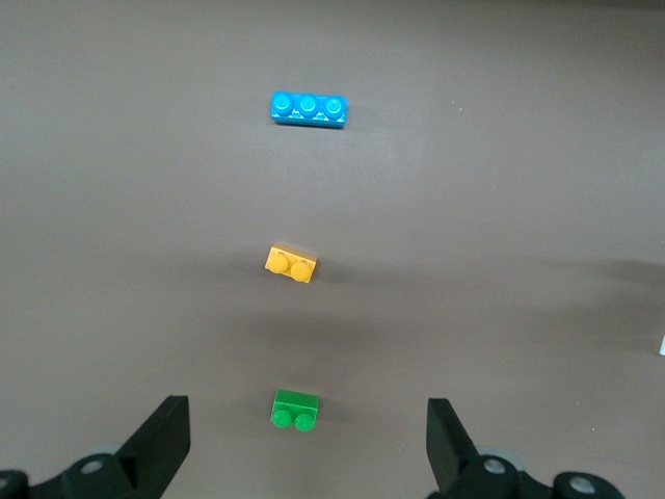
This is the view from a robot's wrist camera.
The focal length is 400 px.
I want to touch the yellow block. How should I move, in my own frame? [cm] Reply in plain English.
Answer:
Approximately 5.4 centimetres to the left, 1.9 centimetres up and 36.7 centimetres forward.
